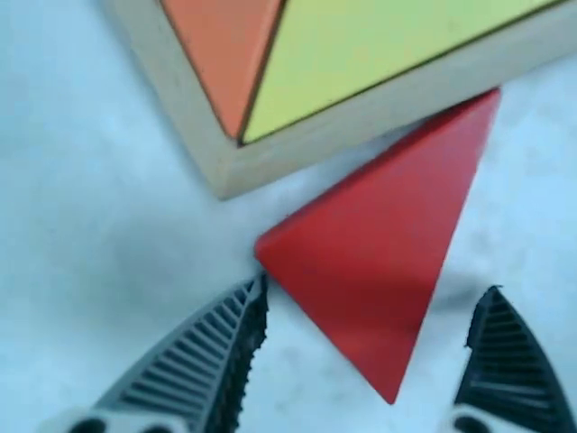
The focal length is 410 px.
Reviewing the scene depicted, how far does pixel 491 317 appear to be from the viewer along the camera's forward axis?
100 millimetres

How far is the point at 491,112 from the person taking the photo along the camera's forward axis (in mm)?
93

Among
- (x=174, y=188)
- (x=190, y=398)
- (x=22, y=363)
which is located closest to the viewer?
(x=190, y=398)

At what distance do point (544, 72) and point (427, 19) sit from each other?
3.4cm

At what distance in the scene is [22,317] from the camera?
12.4 cm

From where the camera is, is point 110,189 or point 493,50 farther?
point 110,189

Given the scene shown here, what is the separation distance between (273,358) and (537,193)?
9.0 centimetres

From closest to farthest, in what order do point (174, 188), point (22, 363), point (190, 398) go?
point (190, 398), point (174, 188), point (22, 363)

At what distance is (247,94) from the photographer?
92mm

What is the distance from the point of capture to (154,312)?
123mm

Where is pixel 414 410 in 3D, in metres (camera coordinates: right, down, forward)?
(0.042, 0.064, 0.138)

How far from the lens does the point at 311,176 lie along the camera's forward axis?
0.106 metres

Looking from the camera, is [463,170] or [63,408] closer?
[463,170]

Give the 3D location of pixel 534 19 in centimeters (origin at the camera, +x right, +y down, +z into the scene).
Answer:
(5.1, -4.2, 8.5)

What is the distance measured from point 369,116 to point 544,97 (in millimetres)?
44

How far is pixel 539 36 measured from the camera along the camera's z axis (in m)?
0.086

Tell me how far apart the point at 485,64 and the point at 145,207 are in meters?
0.089

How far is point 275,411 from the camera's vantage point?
0.139 metres

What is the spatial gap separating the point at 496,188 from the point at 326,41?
0.058 m

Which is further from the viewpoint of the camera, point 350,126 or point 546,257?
point 546,257

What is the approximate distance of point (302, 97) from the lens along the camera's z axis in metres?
0.093

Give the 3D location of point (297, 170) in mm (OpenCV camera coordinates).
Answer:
(2, -12, 99)
